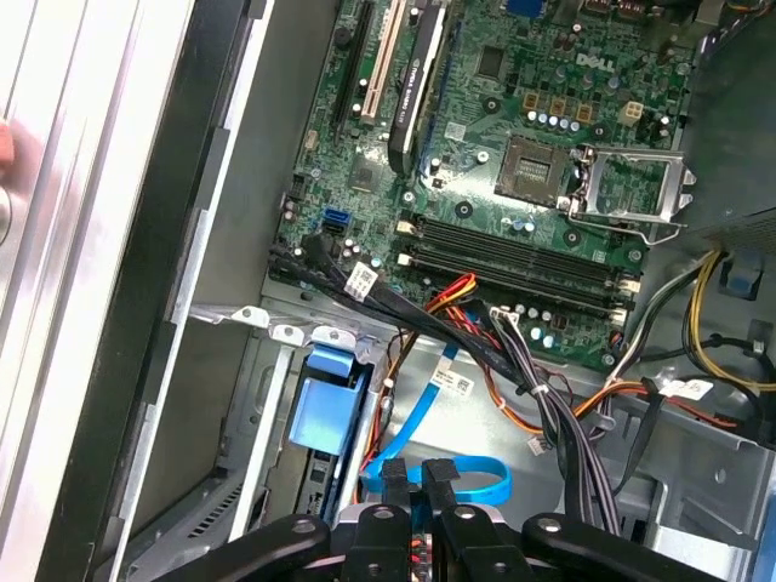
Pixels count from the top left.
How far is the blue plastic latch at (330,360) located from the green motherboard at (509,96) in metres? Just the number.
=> 0.243
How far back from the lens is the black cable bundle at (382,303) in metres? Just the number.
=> 0.258
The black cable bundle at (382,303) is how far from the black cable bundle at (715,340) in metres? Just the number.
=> 0.238
